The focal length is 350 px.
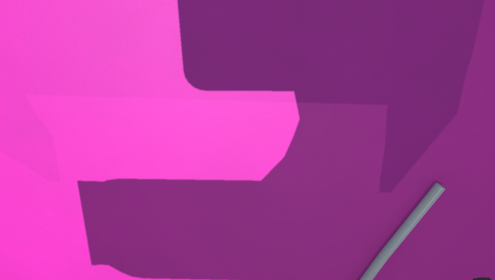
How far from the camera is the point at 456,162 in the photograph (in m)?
0.116

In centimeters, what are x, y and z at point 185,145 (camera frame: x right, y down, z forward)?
(-2.1, 0.2, 11.6)

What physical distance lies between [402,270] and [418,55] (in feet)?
0.261

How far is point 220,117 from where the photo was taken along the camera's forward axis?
0.112 m

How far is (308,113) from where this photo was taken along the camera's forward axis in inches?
4.38

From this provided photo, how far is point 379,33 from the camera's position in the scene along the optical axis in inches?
4.02

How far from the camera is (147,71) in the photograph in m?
0.107

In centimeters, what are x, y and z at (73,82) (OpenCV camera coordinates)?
(-5.5, -1.8, 10.8)

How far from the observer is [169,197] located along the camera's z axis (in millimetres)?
123

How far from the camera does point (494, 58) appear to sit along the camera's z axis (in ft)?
0.343

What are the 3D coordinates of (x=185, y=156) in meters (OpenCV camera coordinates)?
(-0.021, 0.005, 0.117)

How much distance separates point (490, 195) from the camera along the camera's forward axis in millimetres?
121

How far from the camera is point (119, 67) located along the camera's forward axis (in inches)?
4.20
